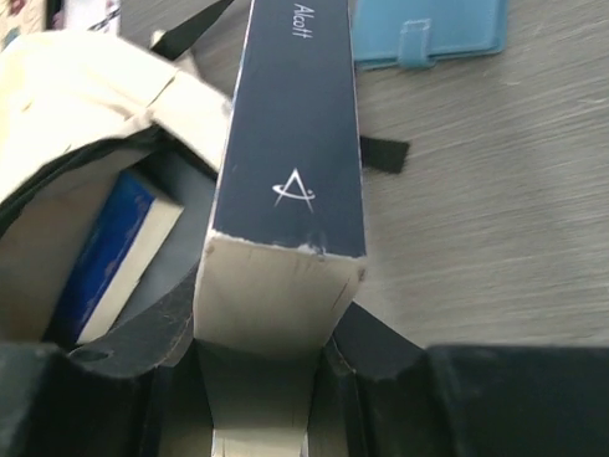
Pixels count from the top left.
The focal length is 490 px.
[INFO] est. distance the blue book @ x=113, y=251 to the bag @ x=56, y=96: 17 cm.
[INFO] the bag @ x=56, y=96 distance to camera: 45 cm.
[INFO] lens-to-surface at x=251, y=440 distance: 12 cm.
[INFO] estimated depth of the blue book @ x=113, y=251: 42 cm.
[INFO] the surface at x=412, y=103 to the thick book @ x=287, y=96 straight line: 29 cm.
[INFO] distance the surface at x=247, y=212 to the surface at x=96, y=111: 40 cm.
[INFO] the thick book @ x=287, y=96 distance from lens: 9 cm.
[INFO] the surface at x=91, y=133 depth: 39 cm.
